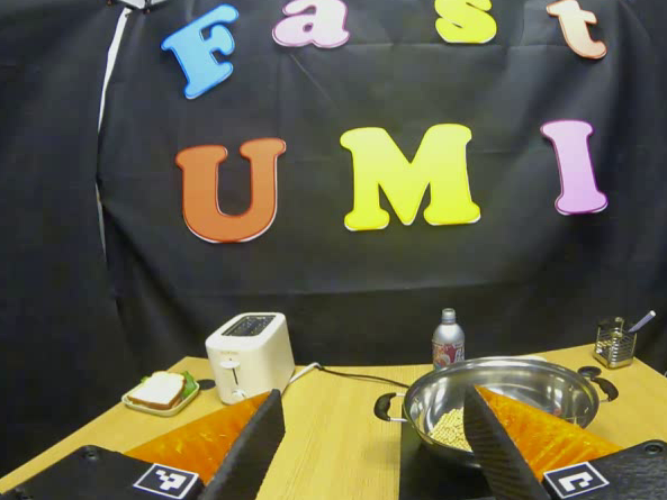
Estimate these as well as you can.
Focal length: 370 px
Question: how far between the surface at (562, 152) and the surface at (236, 458)
Measure in millimetres. Return JSON.
Answer: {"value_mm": 986}

Question: distance from camera to the surface at (236, 458) (millimetres)? Return JSON.
Answer: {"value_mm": 88}

Question: Compute the depth of the surface at (80, 197) in camera coordinates. Measure in millimetres. Return JSON.
Answer: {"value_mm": 811}

Question: Estimate the distance from the camera to the surface at (415, 490). Measure in millimetres. Return JSON.
Answer: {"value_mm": 310}

